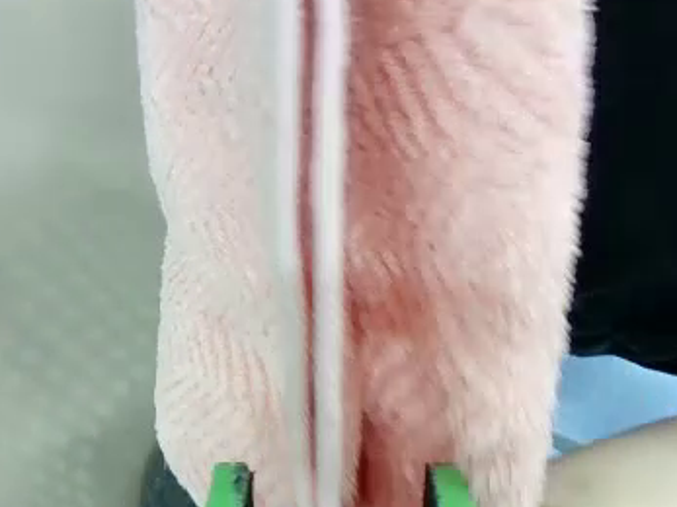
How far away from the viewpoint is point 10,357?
1.564 feet

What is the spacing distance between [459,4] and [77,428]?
0.46 metres

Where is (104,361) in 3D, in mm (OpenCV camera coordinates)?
(-178, 80, 514)

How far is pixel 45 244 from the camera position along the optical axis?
0.48 metres

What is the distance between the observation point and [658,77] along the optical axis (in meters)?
0.44

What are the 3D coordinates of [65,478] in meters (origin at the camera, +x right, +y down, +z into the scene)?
(-0.214, 0.174, 0.506)

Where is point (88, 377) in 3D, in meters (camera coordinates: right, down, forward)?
(-0.190, 0.092, 0.510)

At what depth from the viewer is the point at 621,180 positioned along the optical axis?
0.48 m

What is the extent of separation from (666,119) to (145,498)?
18.87 inches

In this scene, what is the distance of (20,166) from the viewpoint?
468mm

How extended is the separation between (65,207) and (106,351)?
4.49 inches

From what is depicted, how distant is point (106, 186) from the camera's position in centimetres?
50.2

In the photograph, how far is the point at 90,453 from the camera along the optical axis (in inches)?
20.27

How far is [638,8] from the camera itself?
452 mm

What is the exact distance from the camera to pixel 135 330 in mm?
525

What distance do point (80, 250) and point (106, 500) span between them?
0.666ft
